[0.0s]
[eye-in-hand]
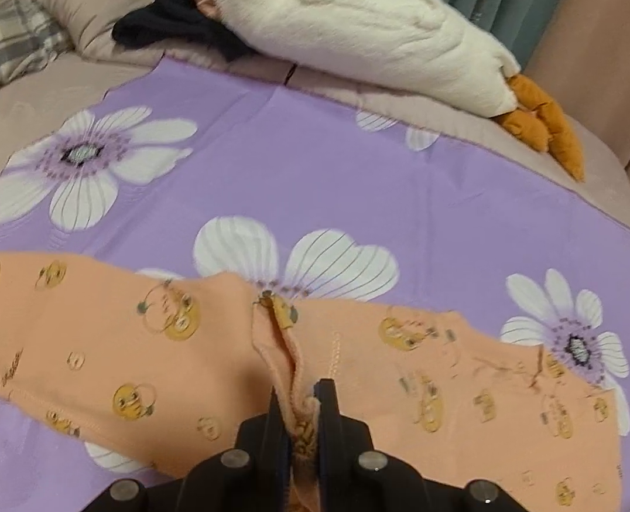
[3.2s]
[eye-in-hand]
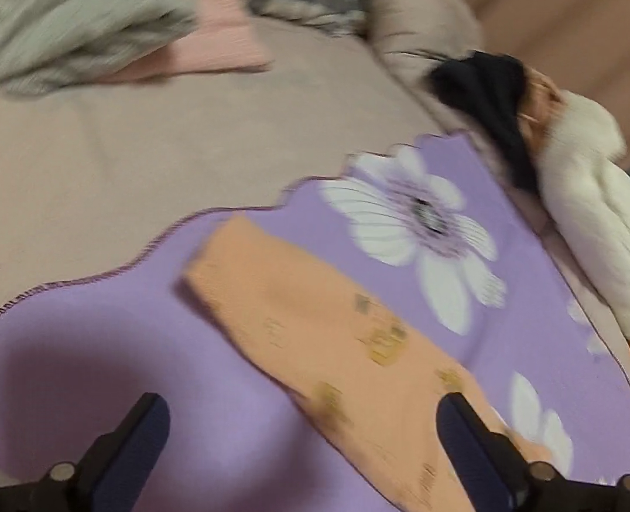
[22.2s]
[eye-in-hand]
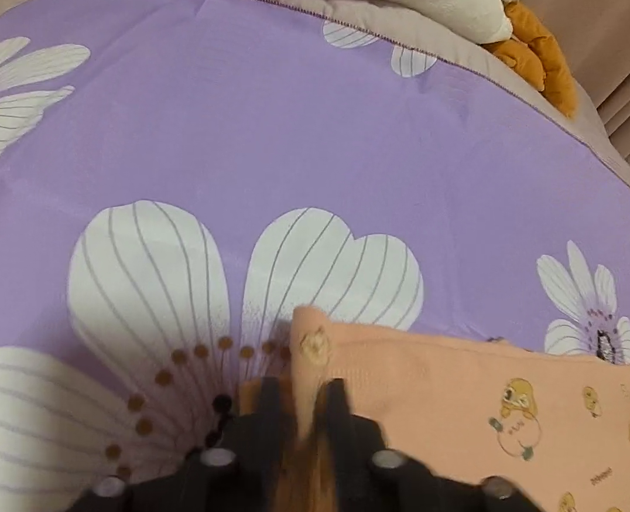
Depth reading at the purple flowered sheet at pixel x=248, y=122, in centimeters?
21.1 centimetres
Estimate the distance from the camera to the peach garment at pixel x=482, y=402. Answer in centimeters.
14.8 centimetres
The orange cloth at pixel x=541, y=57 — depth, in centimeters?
46.6 centimetres
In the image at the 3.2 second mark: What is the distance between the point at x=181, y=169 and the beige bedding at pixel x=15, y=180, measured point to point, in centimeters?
10.5 centimetres
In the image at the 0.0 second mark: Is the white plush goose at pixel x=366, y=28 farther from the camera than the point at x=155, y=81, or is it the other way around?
the point at x=155, y=81
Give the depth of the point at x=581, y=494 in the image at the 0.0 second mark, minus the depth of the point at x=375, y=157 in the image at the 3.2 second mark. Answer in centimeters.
-17.4 centimetres
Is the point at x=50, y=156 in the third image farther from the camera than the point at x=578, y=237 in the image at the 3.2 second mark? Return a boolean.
false
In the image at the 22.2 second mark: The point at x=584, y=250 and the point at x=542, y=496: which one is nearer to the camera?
the point at x=542, y=496
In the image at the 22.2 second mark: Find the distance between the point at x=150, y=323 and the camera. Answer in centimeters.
12.4 centimetres
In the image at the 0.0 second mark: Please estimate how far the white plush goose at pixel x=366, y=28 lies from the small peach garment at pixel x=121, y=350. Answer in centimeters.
46.2 centimetres
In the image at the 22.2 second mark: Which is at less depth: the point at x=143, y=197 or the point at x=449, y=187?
the point at x=143, y=197
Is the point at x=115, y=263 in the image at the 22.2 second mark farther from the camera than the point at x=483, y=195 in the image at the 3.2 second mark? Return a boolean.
false
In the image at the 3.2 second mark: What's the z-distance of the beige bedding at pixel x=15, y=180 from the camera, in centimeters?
14.3 centimetres
